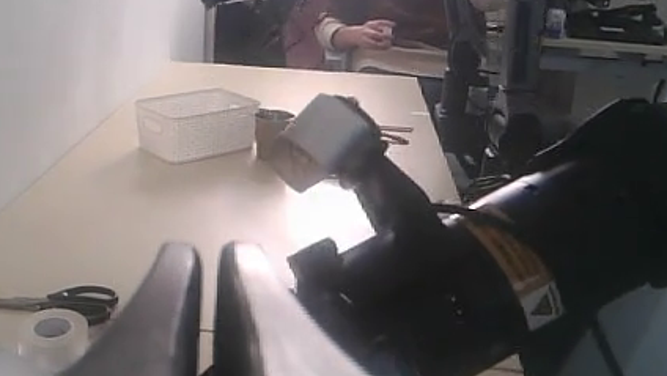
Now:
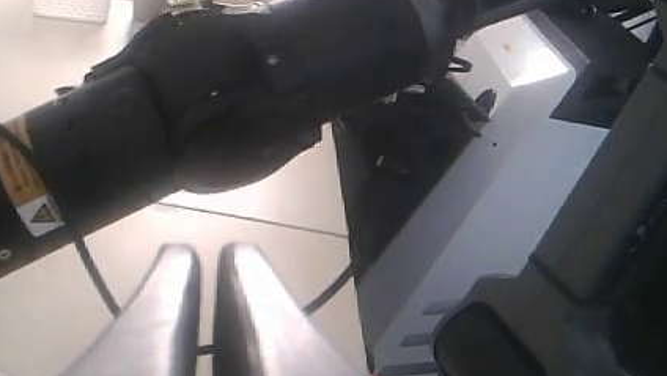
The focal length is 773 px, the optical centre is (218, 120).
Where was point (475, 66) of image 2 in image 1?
hidden
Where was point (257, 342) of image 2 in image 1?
on the gripper
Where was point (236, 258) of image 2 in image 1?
on the gripper
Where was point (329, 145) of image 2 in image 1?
hidden
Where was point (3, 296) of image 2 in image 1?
out of view
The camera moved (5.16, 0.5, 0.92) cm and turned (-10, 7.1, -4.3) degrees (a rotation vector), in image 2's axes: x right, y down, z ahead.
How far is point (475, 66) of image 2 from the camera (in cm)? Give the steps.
Match in image 1: hidden, so can't triangulate
Depth by eye: about 129.2 cm
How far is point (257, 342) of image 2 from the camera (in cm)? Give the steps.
Match in image 1: it moves with the camera, so can't triangulate
Depth by eye: about 8.5 cm
